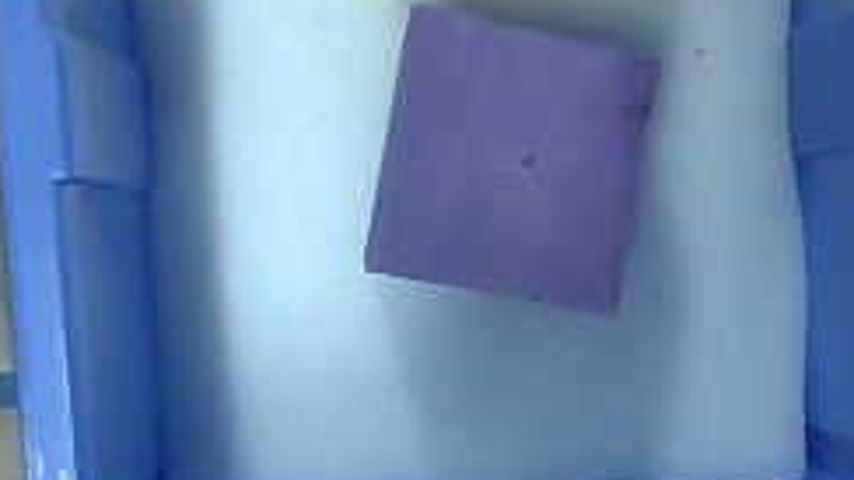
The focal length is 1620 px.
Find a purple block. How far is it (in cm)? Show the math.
Position in the image: (516, 124)
Opposite edges: (489, 289), (535, 34)
Size in pixels = √((535 − 489)² + (289 − 34)²) = 259 px
Real size ≈ 5.9 cm
Distance from the camera = focal length × real size / size in pixels = 1620 × 5.9 / 259 = 36.9 cm
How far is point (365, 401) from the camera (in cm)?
43.2
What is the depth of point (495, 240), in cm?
36.9
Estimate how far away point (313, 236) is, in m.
0.428
